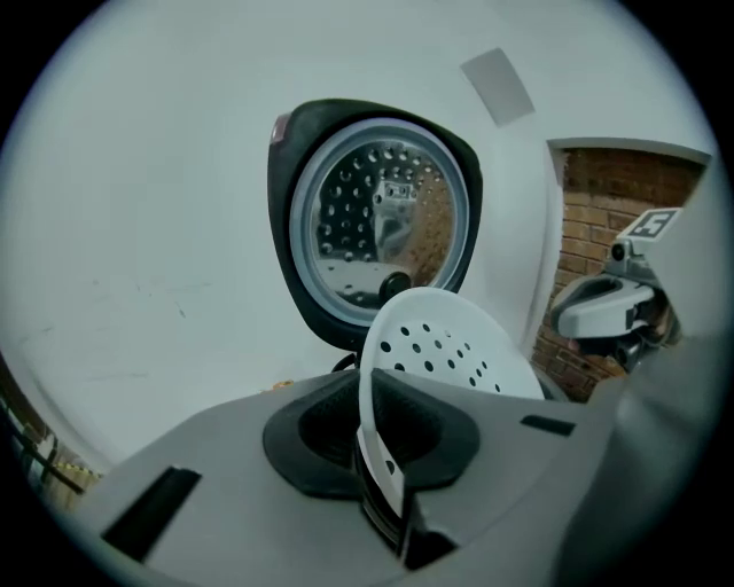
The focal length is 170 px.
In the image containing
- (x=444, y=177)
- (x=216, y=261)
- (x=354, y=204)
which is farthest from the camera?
(x=216, y=261)

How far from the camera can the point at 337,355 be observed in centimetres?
34.6

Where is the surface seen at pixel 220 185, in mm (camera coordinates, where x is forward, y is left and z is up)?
(183, 208, 150)

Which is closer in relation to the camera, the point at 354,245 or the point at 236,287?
the point at 354,245

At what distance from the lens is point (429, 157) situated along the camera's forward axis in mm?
160

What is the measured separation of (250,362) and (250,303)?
0.397 feet

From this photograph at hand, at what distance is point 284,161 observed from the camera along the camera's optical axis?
102mm

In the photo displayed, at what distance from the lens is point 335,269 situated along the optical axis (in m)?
0.17

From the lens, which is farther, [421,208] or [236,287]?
[236,287]

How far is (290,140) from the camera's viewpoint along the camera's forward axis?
96mm

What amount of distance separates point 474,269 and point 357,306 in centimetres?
40.8

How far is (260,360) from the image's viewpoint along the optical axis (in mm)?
282

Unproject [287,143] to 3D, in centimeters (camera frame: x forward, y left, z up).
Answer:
(9.6, 5.6, 10.5)

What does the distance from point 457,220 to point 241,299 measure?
0.35m

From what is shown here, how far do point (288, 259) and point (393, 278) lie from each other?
0.12 meters

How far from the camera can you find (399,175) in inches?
6.26

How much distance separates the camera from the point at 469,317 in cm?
17.5
